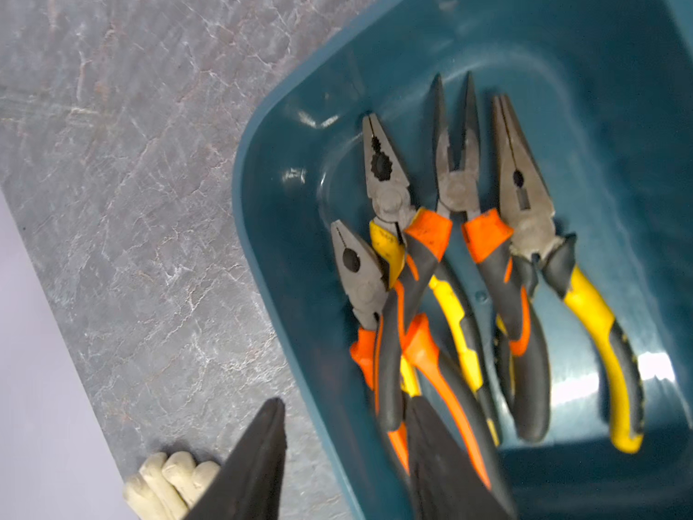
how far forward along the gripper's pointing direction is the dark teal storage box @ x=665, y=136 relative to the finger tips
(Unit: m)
The dark teal storage box @ x=665, y=136 is 0.040 metres ahead.
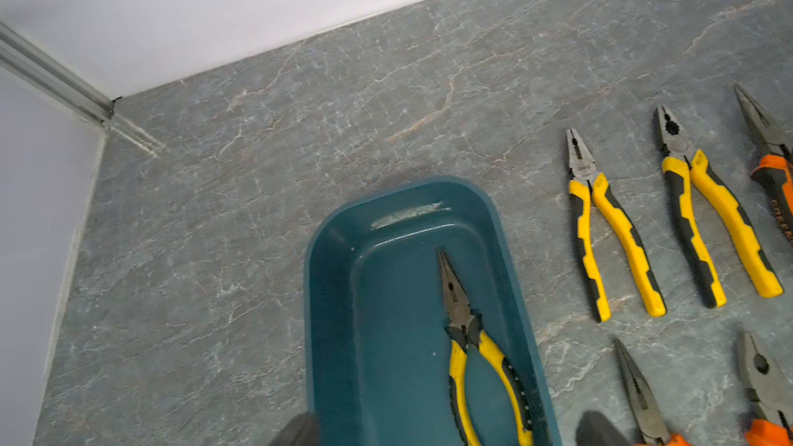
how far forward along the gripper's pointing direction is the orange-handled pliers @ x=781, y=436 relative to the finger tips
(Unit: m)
The orange-handled pliers @ x=781, y=436 is 0.096 metres ahead.
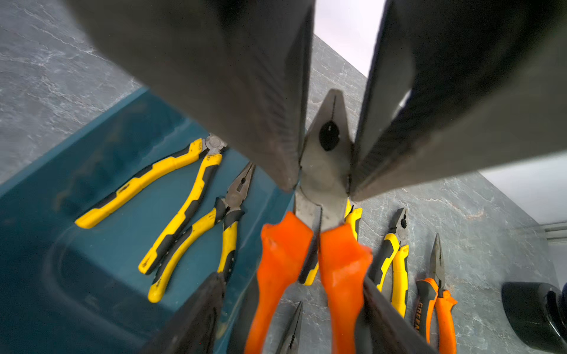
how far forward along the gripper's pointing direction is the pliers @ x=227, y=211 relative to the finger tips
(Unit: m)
The pliers @ x=227, y=211 is 0.113 metres ahead.
